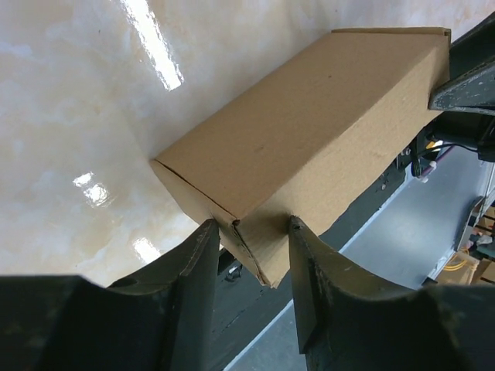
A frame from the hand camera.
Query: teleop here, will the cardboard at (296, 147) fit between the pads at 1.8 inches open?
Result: nope
